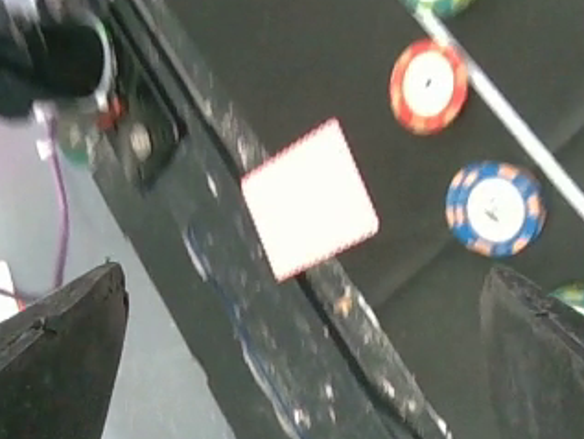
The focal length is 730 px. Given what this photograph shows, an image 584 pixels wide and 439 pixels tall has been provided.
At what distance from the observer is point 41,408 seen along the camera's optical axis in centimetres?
10.4

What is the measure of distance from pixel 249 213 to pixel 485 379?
7.01 inches

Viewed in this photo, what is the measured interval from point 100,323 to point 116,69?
408 millimetres

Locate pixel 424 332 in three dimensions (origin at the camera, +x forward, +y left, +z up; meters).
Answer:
(0.374, -0.068, -0.058)

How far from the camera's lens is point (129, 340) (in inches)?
22.20

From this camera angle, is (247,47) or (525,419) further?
(247,47)

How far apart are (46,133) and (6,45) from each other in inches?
7.23

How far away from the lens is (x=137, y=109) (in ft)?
1.676

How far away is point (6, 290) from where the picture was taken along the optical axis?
2.301ft

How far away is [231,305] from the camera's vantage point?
479 mm

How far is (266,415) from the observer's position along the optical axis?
18.51 inches

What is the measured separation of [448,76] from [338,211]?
0.105m

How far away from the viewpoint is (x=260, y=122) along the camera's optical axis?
432mm

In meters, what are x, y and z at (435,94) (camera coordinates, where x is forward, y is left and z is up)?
(0.336, -0.067, 0.058)

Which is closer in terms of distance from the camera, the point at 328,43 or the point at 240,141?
the point at 328,43

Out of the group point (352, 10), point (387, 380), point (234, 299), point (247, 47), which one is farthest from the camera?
point (234, 299)

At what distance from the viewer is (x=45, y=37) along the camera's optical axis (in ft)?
1.552

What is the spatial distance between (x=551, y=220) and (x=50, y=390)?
0.258 m

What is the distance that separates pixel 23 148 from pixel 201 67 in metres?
0.256

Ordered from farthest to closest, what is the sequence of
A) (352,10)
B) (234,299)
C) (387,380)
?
(234,299) > (387,380) > (352,10)

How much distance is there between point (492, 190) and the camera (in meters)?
0.320

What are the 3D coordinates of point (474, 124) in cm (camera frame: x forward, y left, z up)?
(33.5, -8.5, 4.5)

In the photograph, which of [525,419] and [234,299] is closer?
[525,419]
